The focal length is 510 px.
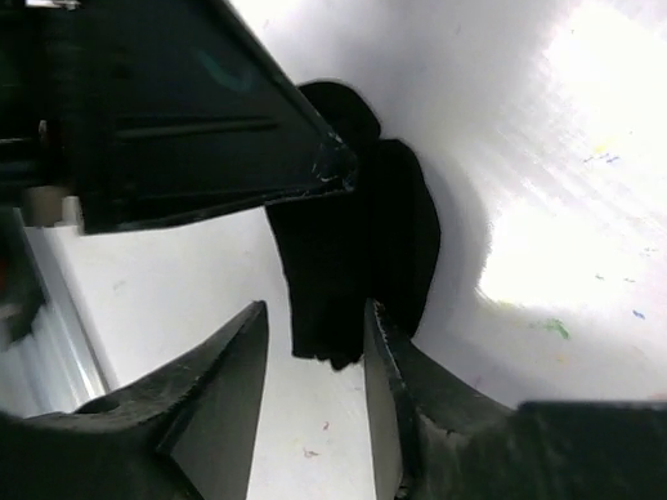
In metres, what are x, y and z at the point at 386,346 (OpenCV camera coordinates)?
(0.011, 0.020, 0.106)

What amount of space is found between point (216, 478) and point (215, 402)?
0.014 metres

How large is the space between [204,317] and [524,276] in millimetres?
153

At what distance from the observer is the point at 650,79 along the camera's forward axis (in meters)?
0.128

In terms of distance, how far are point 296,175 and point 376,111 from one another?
5.0 centimetres

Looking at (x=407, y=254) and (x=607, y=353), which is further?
(x=407, y=254)

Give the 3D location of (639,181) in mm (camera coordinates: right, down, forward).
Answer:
(78, -18, 129)

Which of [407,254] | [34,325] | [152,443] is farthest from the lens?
[34,325]

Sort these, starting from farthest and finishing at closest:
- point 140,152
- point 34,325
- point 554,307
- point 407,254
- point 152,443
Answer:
point 34,325
point 407,254
point 554,307
point 140,152
point 152,443

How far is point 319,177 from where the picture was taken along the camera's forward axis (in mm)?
154

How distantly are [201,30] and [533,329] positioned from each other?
0.119 metres

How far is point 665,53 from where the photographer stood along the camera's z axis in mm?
126

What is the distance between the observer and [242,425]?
11.5 centimetres

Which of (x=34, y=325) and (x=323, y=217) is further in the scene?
(x=34, y=325)

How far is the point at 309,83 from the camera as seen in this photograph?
0.190 metres

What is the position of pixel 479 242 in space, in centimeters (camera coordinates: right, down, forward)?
(4.5, -0.2, 15.6)

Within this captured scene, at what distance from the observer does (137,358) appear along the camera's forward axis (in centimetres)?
27.9

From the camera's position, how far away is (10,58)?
0.098 meters

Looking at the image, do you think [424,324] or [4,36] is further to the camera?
[424,324]

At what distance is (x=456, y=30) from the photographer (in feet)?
0.532

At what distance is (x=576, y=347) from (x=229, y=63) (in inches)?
4.66

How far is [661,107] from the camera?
0.126m

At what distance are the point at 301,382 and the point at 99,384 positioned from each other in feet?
0.542
